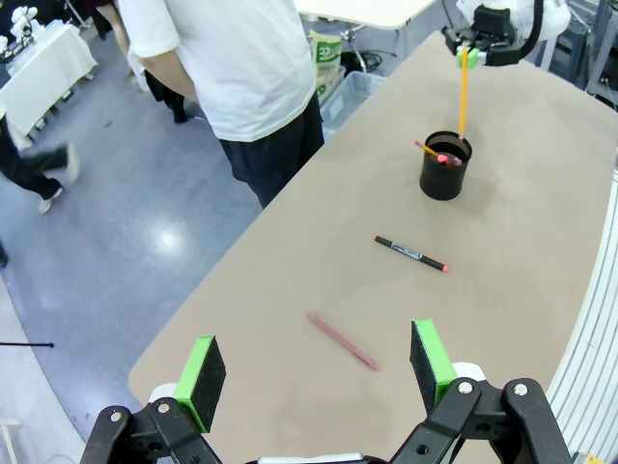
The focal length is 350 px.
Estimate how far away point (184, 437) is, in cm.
8.2
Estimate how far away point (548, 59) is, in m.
1.78
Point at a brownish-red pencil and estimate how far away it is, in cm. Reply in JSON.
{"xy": [343, 340], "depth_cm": 52.9}
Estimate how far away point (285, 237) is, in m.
0.63
